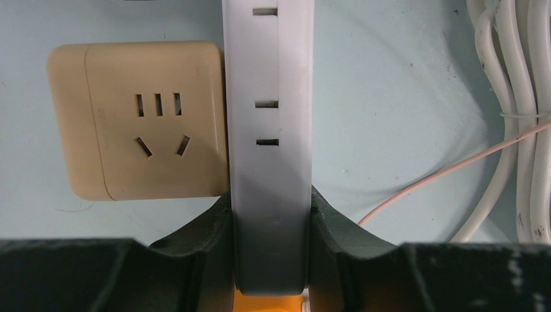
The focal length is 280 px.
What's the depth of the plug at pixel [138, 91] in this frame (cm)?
9.2cm

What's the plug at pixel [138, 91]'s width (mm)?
56mm

